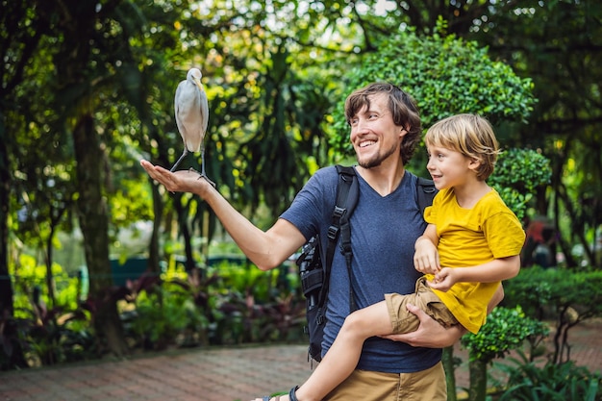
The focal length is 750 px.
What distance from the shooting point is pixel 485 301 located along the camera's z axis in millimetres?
2314

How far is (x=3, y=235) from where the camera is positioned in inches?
302

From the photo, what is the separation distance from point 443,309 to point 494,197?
14.8 inches

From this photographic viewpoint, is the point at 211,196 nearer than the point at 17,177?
Yes

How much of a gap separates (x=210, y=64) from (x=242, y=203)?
3.22m

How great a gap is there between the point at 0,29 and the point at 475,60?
544 cm

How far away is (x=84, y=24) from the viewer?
7441 mm

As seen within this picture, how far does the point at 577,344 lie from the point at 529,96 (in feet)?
16.9

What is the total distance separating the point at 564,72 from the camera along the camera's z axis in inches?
421

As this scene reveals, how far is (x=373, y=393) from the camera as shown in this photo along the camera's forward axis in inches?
90.4

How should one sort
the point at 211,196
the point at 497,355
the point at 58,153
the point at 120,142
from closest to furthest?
the point at 211,196
the point at 497,355
the point at 58,153
the point at 120,142

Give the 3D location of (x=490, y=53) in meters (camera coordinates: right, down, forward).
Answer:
(2.11, -1.64, 8.34)

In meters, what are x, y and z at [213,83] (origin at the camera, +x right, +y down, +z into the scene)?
(-1.42, -1.89, 12.08)

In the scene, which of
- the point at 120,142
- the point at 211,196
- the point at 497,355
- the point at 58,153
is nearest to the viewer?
the point at 211,196

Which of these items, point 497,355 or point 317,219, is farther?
point 497,355

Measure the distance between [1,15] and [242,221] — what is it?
6338 millimetres

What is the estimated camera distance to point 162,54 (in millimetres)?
8164

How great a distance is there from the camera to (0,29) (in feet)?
25.6

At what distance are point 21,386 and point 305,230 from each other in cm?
501

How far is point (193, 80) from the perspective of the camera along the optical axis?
2193 millimetres

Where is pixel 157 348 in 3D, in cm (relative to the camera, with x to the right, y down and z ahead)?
(-156, 161, 813)

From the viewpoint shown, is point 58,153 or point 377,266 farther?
point 58,153

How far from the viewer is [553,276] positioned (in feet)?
18.1
